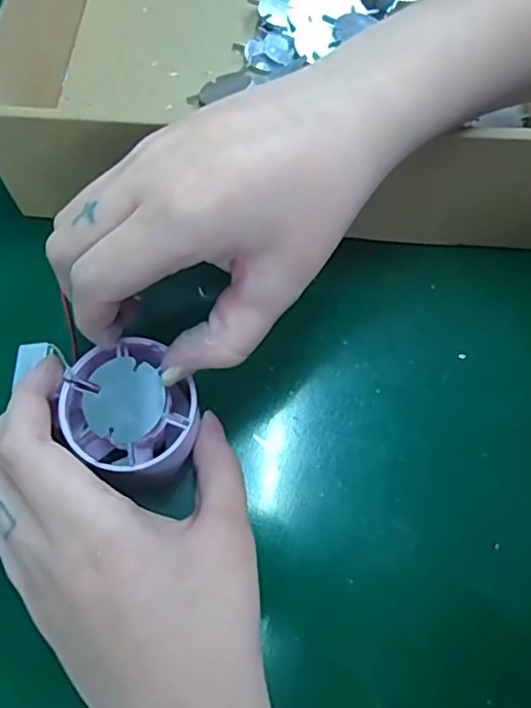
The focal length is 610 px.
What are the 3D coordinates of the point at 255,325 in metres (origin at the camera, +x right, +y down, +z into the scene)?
(-0.004, -0.011, 0.217)

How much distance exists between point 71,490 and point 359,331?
0.530 feet

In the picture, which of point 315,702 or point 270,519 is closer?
point 315,702

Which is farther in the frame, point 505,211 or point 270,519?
point 505,211

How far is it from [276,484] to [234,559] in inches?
2.22

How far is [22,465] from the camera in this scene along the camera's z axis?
0.674 ft

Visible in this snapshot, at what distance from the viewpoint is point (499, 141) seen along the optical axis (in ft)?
0.841

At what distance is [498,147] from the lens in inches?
10.23

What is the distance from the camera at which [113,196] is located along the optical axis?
0.203 meters

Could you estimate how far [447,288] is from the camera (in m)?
0.321

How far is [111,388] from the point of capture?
236mm

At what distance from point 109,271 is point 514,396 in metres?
0.203

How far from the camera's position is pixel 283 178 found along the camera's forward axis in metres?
0.192

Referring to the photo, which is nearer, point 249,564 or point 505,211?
point 249,564

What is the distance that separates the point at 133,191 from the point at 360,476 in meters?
0.164

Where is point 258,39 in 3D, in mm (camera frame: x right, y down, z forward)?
(-4, -200, 369)

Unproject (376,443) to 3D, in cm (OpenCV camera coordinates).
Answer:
(5.0, 4.0, 28.9)

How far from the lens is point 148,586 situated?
8.01 inches

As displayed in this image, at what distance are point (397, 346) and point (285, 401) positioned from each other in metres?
0.064

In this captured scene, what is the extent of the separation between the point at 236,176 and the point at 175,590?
0.449 feet

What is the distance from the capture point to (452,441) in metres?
0.291

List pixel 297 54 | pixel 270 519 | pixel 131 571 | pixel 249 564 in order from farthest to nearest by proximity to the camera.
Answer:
pixel 297 54, pixel 270 519, pixel 249 564, pixel 131 571

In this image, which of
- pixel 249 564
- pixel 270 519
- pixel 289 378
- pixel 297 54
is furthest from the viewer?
pixel 297 54
